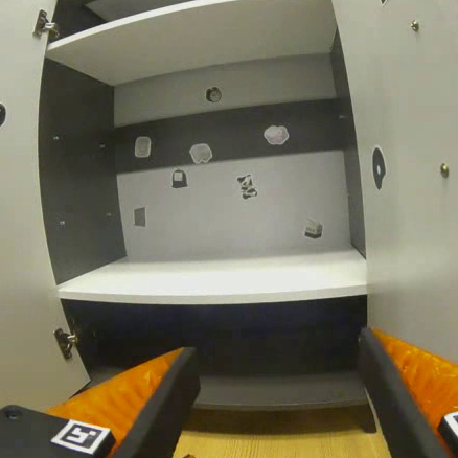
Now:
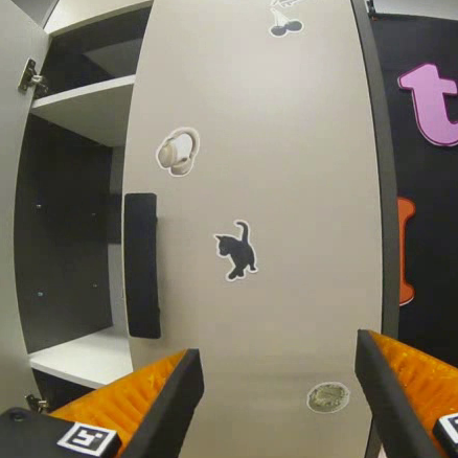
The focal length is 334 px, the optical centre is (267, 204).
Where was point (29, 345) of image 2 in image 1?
[57, 275]
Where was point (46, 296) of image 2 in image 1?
[67, 225]
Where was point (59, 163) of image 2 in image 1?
[69, 100]
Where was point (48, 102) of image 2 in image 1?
[62, 44]
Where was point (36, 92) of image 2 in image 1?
[49, 37]
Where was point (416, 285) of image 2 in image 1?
hidden
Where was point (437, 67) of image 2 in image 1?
hidden
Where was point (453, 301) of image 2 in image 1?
hidden
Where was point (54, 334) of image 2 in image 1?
[78, 263]
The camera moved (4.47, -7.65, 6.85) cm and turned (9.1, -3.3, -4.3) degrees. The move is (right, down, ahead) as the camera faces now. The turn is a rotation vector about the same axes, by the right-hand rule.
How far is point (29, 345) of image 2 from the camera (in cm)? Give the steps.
In image 1: (57, 275)
Lens distortion: too large to triangulate
Estimated depth ~ 39.6 cm
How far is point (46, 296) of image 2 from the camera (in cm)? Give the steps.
In image 1: (67, 225)
Lens distortion: too large to triangulate
Estimated depth ~ 46.0 cm
